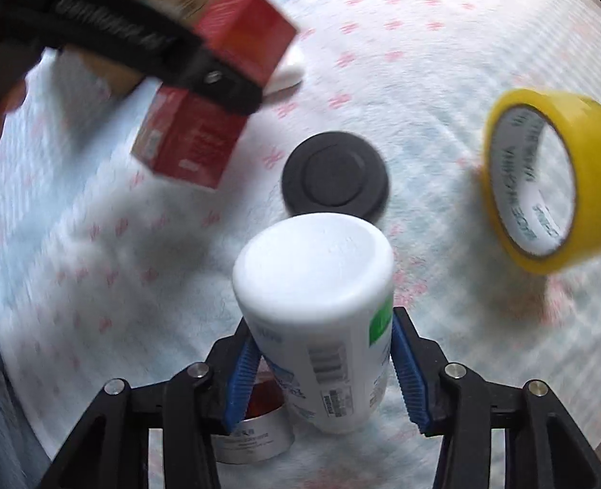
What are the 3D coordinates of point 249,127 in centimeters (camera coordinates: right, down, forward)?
(-4.1, -9.0, 21.3)

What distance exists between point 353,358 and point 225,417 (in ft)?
0.134

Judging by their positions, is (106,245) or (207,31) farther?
(106,245)

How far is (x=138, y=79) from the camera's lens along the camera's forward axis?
22.7cm

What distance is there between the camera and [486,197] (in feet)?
0.545

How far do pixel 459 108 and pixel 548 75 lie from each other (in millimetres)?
131

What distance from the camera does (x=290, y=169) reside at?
0.157 meters

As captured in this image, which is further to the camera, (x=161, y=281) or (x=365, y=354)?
(x=161, y=281)

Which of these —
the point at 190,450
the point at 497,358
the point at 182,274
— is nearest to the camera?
the point at 190,450

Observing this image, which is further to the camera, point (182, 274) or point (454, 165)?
point (182, 274)

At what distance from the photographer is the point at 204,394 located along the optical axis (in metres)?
0.073

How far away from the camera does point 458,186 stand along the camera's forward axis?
0.577 ft

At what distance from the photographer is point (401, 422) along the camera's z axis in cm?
15.8

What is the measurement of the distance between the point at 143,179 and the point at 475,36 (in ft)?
1.095

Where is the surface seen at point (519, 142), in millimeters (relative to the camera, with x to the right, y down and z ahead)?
(128, -61, 131)

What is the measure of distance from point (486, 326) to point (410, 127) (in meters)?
0.148

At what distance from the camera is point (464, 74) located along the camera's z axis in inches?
7.32

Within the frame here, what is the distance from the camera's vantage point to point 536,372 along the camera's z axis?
0.464 ft

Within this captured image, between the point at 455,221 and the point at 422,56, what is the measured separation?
14.6cm

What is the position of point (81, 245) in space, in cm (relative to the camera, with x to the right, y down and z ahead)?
(-21.3, 0.2, 22.5)

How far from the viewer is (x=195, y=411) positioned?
6.4 cm

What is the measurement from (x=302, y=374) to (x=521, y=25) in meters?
0.379

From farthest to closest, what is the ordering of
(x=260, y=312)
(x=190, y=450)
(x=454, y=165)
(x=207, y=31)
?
1. (x=454, y=165)
2. (x=207, y=31)
3. (x=260, y=312)
4. (x=190, y=450)
